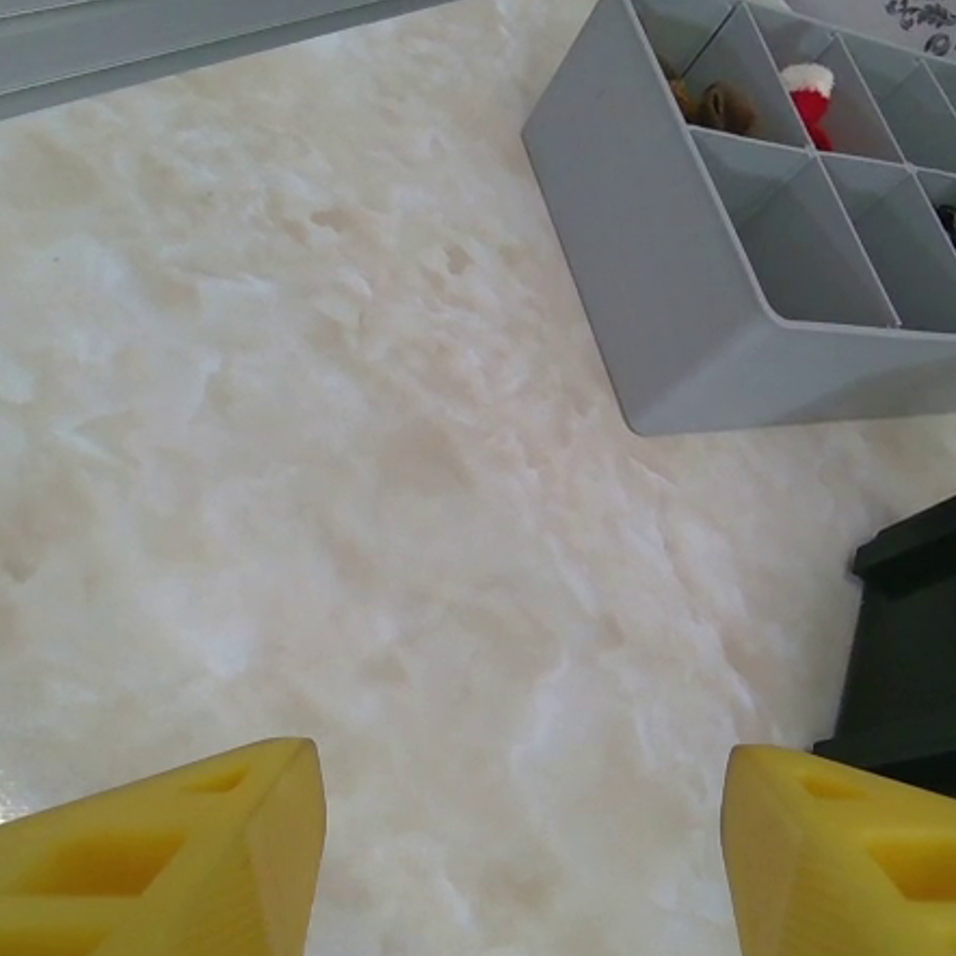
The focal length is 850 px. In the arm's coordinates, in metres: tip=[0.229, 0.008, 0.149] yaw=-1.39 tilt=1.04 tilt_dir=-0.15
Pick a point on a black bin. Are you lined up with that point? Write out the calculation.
Black bin: at (944, 641)
Where the gripper would land if lowered vertically: (242, 864)
Gap right in the picture ~ 0.203 m
Gap up in the picture ~ 0.071 m
Picture right, in the arm's axes = (cos(yaw), sin(yaw)) = (cos(-1.39), sin(-1.39)) = (0.180, -0.984)
Picture up, in the arm's axes = (-sin(yaw), cos(yaw)) = (0.984, 0.180)
Move = gap right * picture right + gap up * picture up = 0.203 * (0.180, -0.984) + 0.071 * (0.984, 0.180) = (0.106, -0.187) m
Target = tip + move = (0.229, 0.008) + (0.106, -0.187) = (0.335, -0.179) m
Length of the move = sqrt(0.106**2 + (-0.187)**2) = 0.215 m
Lined up (within 0.02 m)? 0.215 >= 0.02, so no
